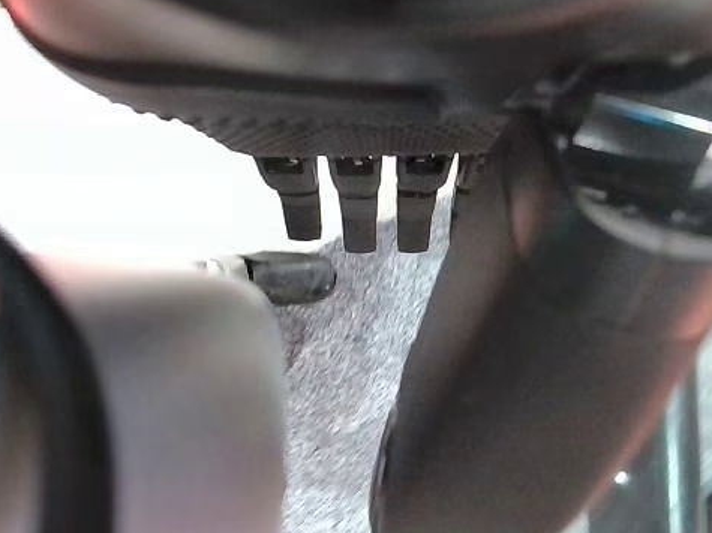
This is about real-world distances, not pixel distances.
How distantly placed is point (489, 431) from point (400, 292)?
51.0 centimetres

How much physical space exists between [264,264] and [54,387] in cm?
44.0

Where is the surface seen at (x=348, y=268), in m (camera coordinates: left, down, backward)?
(0.008, 0.004, -0.581)

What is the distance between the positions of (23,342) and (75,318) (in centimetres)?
1.5

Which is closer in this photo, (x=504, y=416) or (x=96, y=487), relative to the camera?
(x=504, y=416)

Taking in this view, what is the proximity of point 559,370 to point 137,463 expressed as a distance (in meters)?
0.11

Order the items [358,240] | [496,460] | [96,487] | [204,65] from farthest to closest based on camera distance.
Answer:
1. [358,240]
2. [96,487]
3. [496,460]
4. [204,65]

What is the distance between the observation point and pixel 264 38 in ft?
0.17

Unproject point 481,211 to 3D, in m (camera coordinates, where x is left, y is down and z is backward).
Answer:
(-0.020, -0.008, -0.070)

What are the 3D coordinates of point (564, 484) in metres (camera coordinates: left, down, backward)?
(-0.036, 0.038, -0.077)

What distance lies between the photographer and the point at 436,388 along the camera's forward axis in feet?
0.27

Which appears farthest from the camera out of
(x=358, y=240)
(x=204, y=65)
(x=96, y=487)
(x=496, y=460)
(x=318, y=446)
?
(x=318, y=446)

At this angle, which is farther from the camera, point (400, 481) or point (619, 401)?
point (400, 481)

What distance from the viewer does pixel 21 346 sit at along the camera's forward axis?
12.1 cm

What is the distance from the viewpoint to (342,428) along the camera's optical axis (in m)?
0.58

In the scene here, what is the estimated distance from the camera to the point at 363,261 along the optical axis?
1.904 feet

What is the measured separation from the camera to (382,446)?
108mm

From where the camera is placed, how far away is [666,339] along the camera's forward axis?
0.06m

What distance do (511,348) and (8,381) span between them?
11.7 cm

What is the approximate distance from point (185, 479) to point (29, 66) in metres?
0.66

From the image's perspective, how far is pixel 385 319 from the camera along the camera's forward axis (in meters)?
0.58

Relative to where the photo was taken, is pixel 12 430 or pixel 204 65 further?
pixel 12 430

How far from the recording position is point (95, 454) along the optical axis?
0.11 meters
